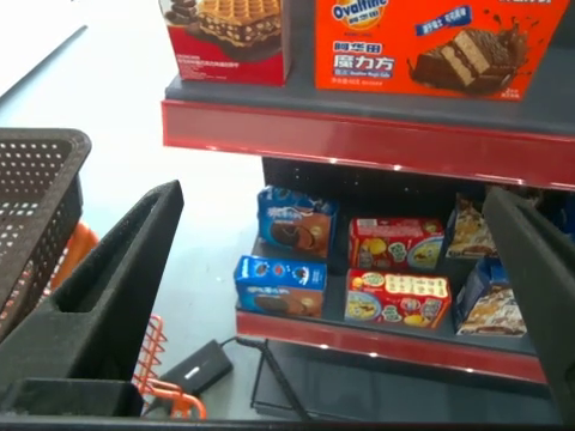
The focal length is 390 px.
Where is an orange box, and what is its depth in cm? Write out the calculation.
Location: (434, 48)
Endpoints: (316, 50), (545, 50)
Size in the image = 545 - 316 = 229 px
Actual size ≈ 17.3 cm
Depth = focal length · actual size / size in the image = 390 · 17.3 / 229 = 29.5 cm
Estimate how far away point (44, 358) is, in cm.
7.0
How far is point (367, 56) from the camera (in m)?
0.32
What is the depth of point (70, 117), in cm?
202.6
